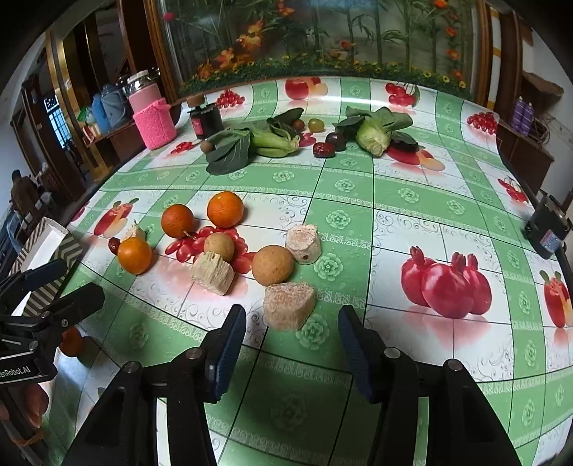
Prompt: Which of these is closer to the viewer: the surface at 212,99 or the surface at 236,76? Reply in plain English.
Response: Depth-wise, of the surface at 212,99 and the surface at 236,76, the nearer is the surface at 212,99.

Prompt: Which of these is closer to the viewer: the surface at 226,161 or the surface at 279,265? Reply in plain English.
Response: Depth-wise, of the surface at 226,161 and the surface at 279,265, the nearer is the surface at 279,265.

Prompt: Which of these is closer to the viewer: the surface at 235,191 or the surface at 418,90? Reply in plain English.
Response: Depth-wise, of the surface at 235,191 and the surface at 418,90, the nearer is the surface at 235,191.

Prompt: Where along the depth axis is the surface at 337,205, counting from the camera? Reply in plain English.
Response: Seen from the camera, the surface at 337,205 lies at a depth of 19.6 cm.

